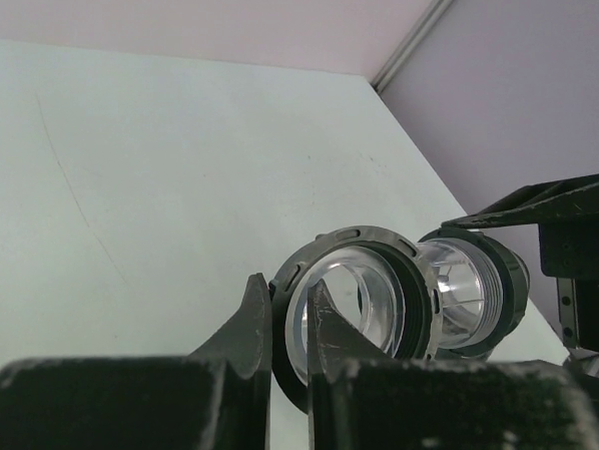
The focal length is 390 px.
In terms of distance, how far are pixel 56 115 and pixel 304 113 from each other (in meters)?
0.40

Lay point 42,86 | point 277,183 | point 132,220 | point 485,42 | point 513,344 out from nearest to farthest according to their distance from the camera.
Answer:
1. point 132,220
2. point 42,86
3. point 277,183
4. point 513,344
5. point 485,42

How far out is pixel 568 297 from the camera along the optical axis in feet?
0.77

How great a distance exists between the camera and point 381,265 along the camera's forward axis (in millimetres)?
146

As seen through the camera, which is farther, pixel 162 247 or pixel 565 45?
pixel 565 45

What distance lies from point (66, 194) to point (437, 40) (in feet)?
2.60

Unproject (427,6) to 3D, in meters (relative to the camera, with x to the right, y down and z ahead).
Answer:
(0.271, -0.463, 0.839)

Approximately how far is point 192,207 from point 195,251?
5.8 cm

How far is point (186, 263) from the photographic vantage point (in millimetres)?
419

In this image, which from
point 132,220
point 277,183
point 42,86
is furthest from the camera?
point 277,183

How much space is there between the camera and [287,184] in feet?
1.88

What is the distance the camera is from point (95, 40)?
54.5 cm

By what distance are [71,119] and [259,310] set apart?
1.441ft

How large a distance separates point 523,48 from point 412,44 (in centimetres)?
23.5

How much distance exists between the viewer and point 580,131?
69.3cm

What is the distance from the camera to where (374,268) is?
147mm

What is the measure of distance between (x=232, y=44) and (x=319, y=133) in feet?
0.69

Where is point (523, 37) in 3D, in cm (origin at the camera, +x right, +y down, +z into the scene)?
(41.6, -34.7, 73.2)

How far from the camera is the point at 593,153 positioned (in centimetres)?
68.6

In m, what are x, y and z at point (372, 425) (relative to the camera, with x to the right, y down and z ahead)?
(0.006, 0.016, 0.032)

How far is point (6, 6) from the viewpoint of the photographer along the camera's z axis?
18.11 inches

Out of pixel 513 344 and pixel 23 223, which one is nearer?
pixel 23 223

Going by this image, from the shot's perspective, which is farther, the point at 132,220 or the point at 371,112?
the point at 371,112
